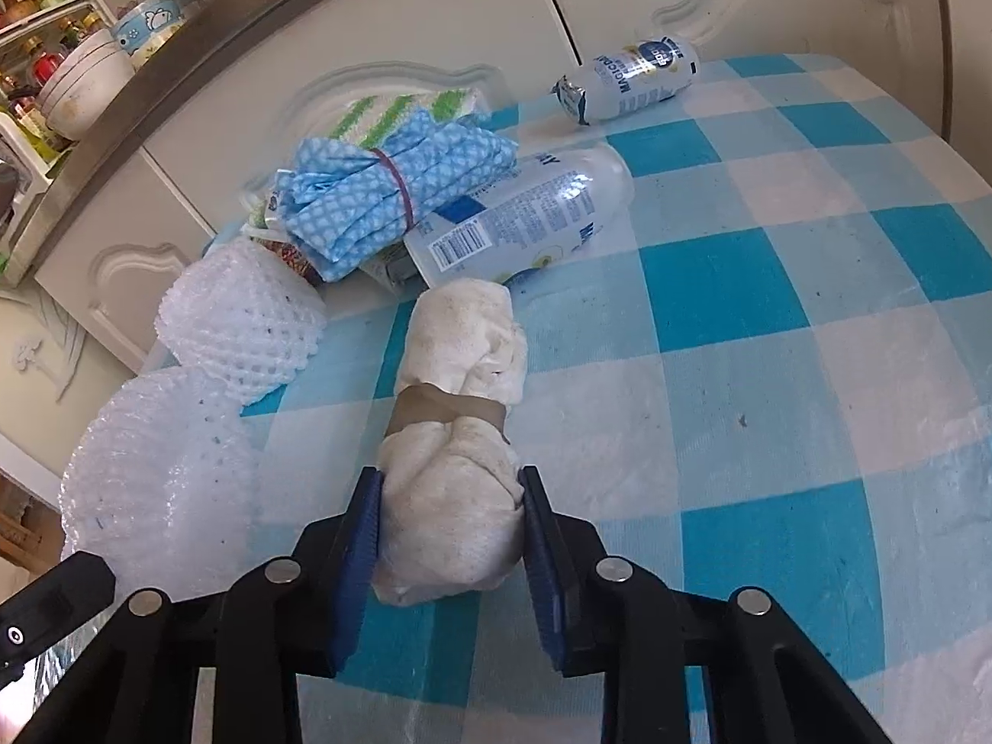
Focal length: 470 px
Question: which is deeper the small can or the dirty white cloth roll
Answer: The small can.

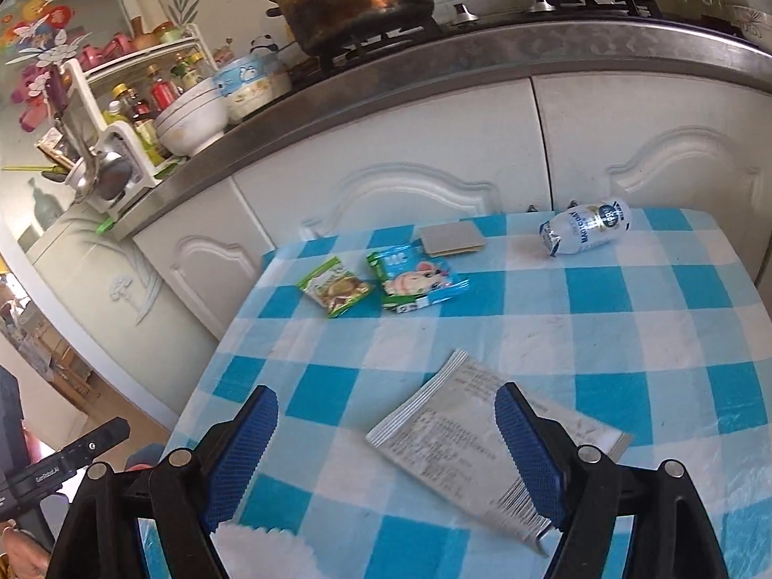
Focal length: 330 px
Question: which is deeper the blue-and-green wrapper at (x=420, y=281) or the table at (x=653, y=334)
Answer: The blue-and-green wrapper.

